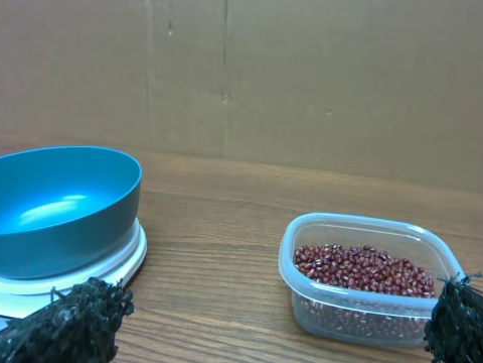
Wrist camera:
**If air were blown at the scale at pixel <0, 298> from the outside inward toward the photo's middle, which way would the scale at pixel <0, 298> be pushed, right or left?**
right

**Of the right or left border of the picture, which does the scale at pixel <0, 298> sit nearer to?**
left

